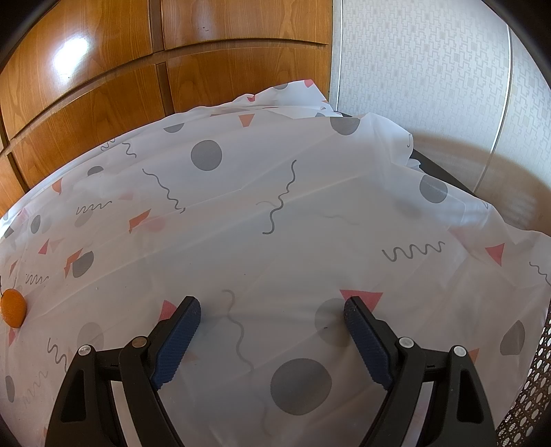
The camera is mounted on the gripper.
Seen from the camera, which is farther off, pixel x=304, y=224 or pixel x=221, y=338? Reply in plain English.
The more distant is pixel x=304, y=224.
What's the camera's distance to pixel x=380, y=318? Reply in plain English.
That's 4.1 inches.
Depth check: which is nearer the camera, pixel x=281, y=82 or pixel x=118, y=307? Reply in plain English.
The nearer one is pixel x=118, y=307.
Find the depth of pixel x=296, y=324. Reply in plain English.
Close to 4.2 inches.
Tell me the distance between pixel x=318, y=130 and pixel x=221, y=338. Reply in plain English.
Roughly 7.1 inches in a straight line.
distance from camera to pixel x=318, y=130? Reply in plain English.
It's roughly 6.8 inches from the lens.
